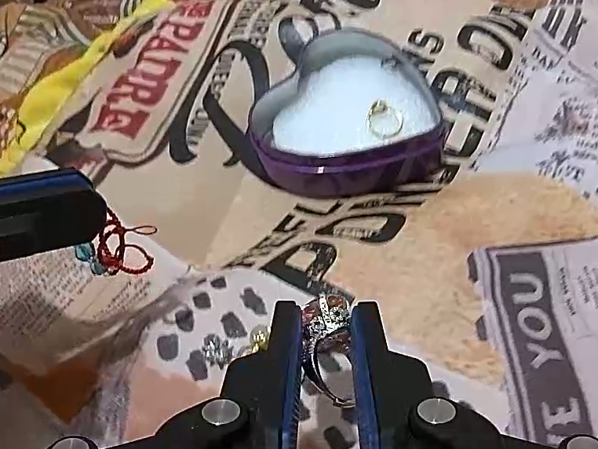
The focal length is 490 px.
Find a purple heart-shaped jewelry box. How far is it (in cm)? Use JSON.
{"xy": [409, 159], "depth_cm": 24.2}
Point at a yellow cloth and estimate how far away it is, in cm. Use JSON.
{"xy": [51, 92], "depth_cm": 48.0}
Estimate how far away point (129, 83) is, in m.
0.31
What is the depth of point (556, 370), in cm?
16.1
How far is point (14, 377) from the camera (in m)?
0.16
